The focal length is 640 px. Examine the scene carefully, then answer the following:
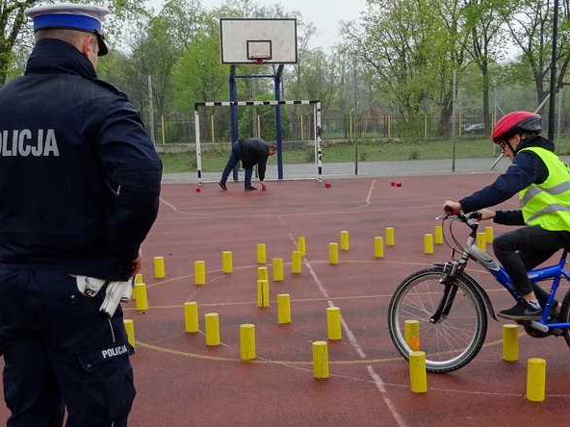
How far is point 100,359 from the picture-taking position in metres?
2.63

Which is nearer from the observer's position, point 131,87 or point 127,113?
point 127,113

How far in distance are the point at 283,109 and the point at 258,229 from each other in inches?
1020

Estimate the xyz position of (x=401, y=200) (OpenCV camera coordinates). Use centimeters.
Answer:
(279, -31, 1525)

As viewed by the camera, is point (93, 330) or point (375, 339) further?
point (375, 339)

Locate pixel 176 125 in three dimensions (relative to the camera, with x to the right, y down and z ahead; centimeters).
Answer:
(-569, -464, 3422)

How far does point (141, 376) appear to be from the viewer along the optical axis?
4765mm

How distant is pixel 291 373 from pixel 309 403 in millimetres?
530

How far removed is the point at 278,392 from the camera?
4383 mm

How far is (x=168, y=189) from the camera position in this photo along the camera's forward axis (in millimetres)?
19660

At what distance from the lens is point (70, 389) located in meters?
2.62

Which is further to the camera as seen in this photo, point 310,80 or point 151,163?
point 310,80

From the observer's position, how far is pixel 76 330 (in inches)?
103

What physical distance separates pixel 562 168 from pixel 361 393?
6.90 feet

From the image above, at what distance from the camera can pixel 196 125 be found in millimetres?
20071

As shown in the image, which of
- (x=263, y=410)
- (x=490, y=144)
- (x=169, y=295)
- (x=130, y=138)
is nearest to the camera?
(x=130, y=138)

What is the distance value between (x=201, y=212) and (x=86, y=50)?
11.3 meters

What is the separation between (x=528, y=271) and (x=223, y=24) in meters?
18.5

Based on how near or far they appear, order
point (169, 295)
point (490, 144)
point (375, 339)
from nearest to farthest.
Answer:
1. point (375, 339)
2. point (169, 295)
3. point (490, 144)

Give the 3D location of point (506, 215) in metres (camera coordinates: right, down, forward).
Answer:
(1.70, 0.02, 4.86)

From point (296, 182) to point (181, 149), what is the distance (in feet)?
44.3

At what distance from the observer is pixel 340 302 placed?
660cm

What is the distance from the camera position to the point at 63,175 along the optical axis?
2.64 metres
